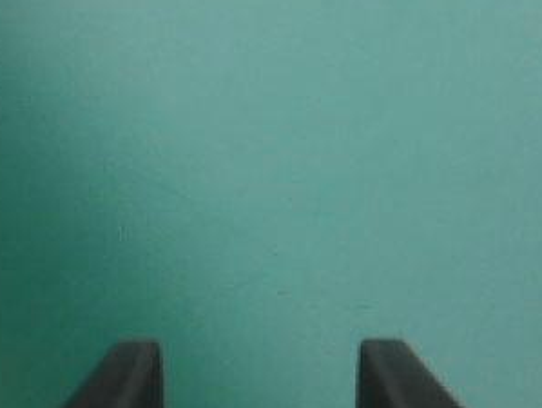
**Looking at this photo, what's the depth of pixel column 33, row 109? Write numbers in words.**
Sixty centimetres

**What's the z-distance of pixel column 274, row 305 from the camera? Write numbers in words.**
Fifty centimetres

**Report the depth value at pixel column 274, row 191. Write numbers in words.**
Fifty-three centimetres

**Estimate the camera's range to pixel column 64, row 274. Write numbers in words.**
Fifty-four centimetres

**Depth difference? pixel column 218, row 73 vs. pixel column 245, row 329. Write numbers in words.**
Nine centimetres

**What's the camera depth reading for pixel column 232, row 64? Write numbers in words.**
Fifty-nine centimetres

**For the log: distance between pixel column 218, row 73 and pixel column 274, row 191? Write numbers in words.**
Ten centimetres

